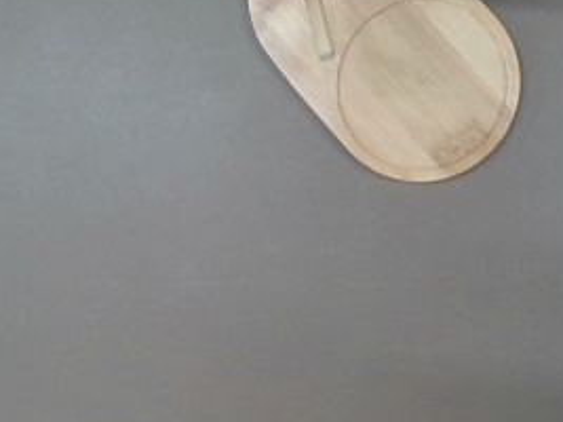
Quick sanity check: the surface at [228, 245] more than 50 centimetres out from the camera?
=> Yes.
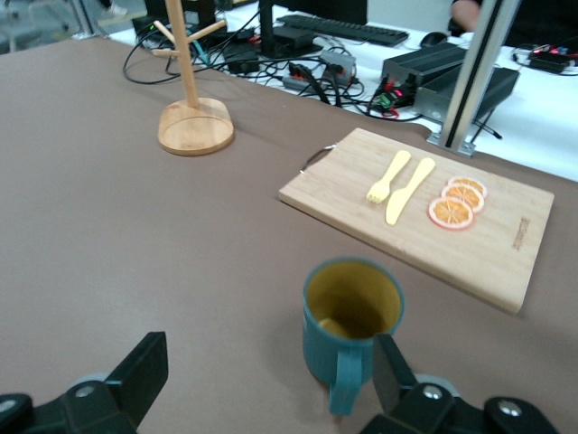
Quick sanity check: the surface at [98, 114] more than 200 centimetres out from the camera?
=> No.
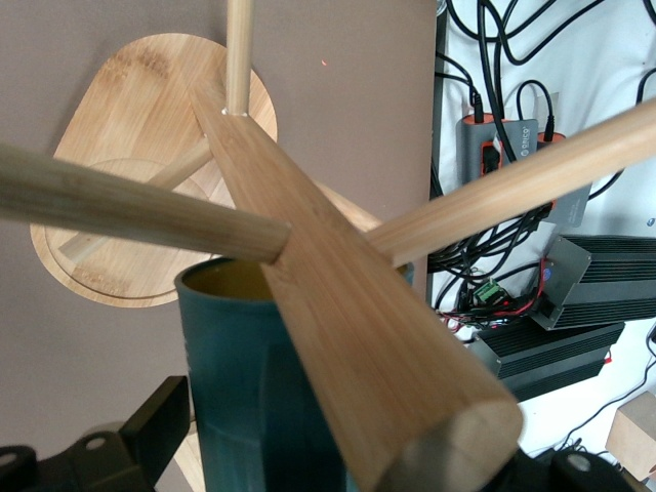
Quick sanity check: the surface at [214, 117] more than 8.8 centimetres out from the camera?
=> Yes.
